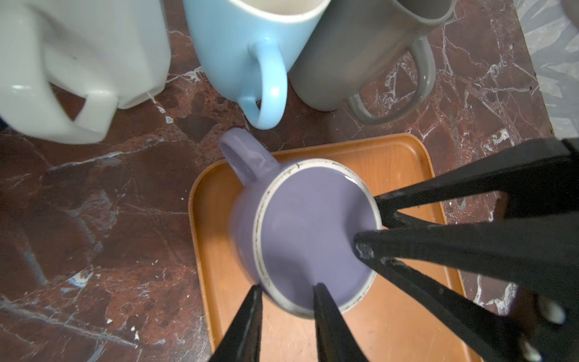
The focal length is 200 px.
**Question:** What's the hand-relative offset to the purple mug at (x=307, y=231)?
**Answer:** 1.0 centimetres to the right; 2.1 centimetres up; 1.8 centimetres forward

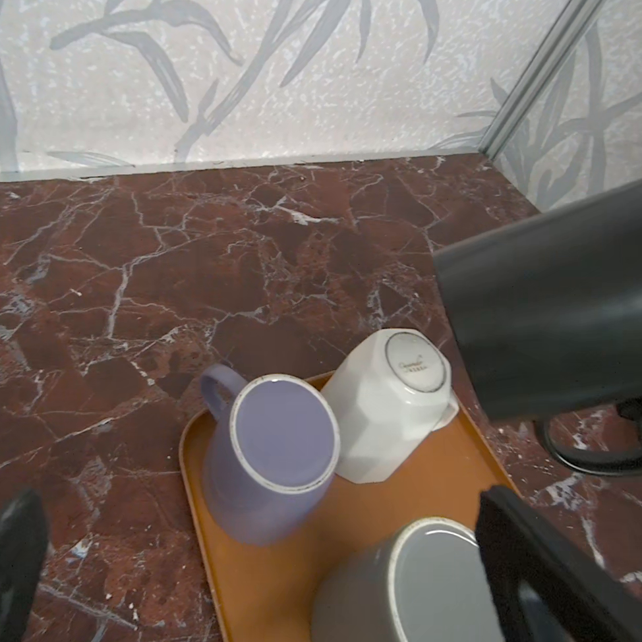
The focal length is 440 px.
**Question:** What's the hand-relative offset to the black mug at (x=604, y=304)?
**Answer:** 12.9 centimetres to the right; 0.0 centimetres up; 7.7 centimetres forward

